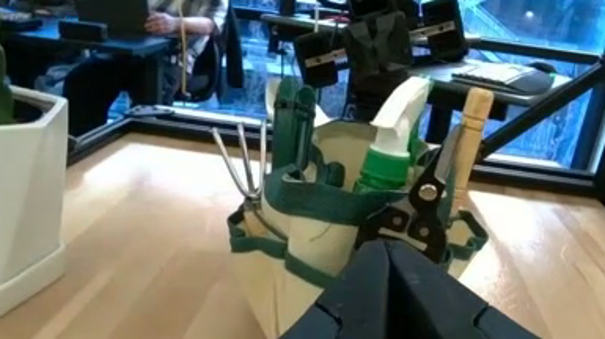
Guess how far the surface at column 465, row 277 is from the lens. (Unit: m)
Looks like 0.479 metres.
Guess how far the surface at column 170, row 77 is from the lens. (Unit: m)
Looks like 2.520 metres.
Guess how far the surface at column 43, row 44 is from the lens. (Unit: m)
Looks like 2.007 metres.
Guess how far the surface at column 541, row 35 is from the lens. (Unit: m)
Looks like 3.318 metres.
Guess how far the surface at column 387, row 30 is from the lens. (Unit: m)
Looks like 0.534 metres.
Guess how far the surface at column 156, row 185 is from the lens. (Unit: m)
Looks like 0.610 metres.
